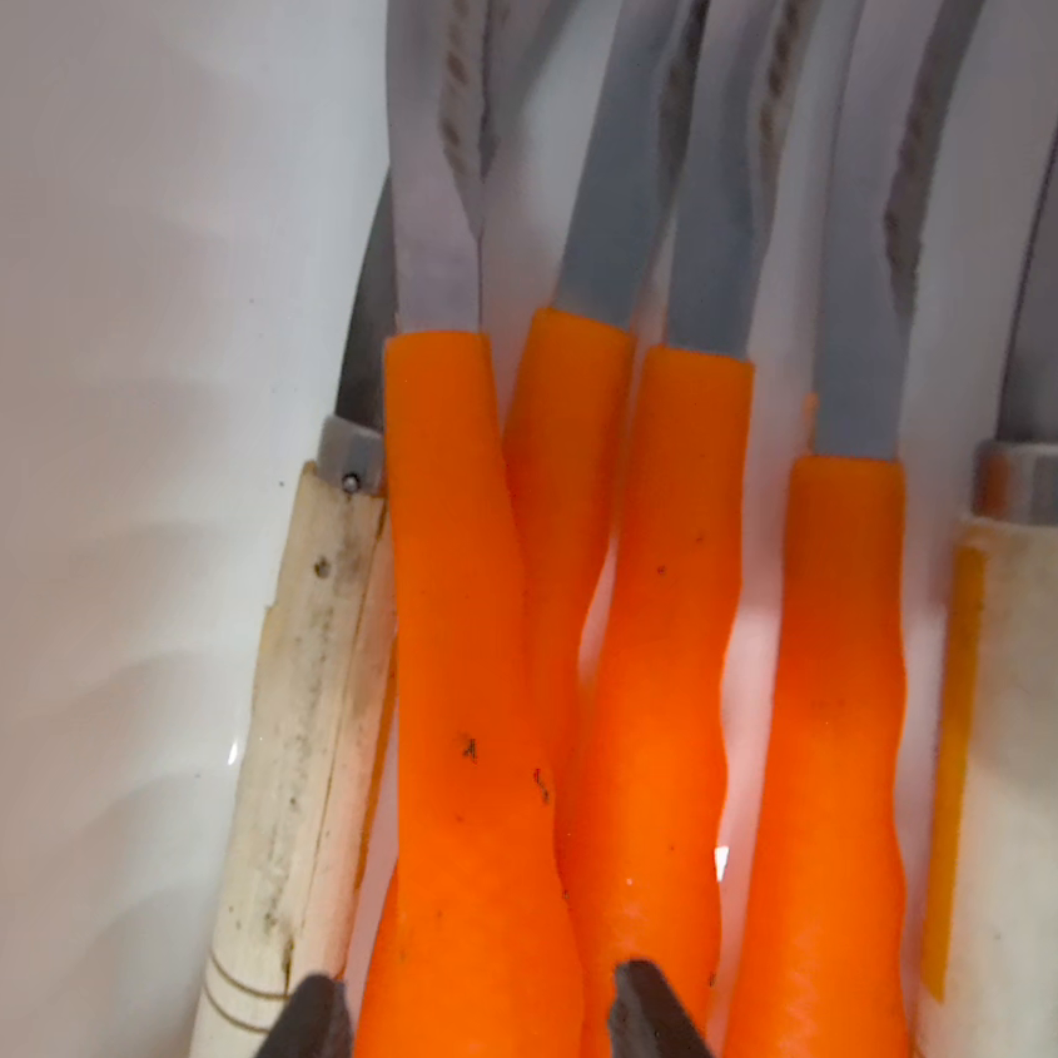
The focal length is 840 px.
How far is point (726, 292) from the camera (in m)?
0.117
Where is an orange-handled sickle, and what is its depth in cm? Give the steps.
Location: (814, 1024)
Opposite edges: (753, 870), (903, 876)
Apparent size = sqrt((903 - 753)**2 + (876 - 870)**2) = 150 px
Physical size ~ 2.1 cm
Distance from the camera = focal length * physical size / apparent size = 840 * 2.1 / 150 = 11.8 cm
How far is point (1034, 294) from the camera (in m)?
0.109
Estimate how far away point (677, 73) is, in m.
0.116
